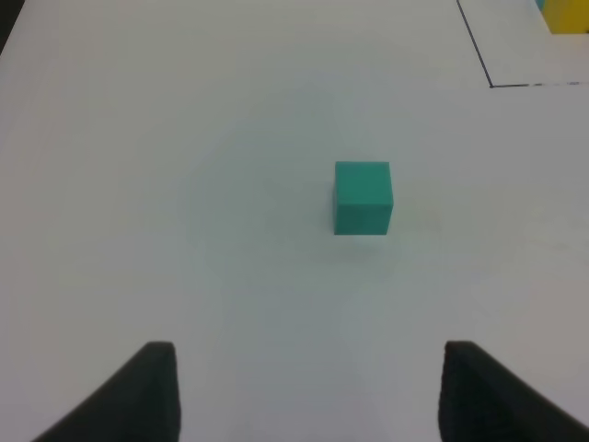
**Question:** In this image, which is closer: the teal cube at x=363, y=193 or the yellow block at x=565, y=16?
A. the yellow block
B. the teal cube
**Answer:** B

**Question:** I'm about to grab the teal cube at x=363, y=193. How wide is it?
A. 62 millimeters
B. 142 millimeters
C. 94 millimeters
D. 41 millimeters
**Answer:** D

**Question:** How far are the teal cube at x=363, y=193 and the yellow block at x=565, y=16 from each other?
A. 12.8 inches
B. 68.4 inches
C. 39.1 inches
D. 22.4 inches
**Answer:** A

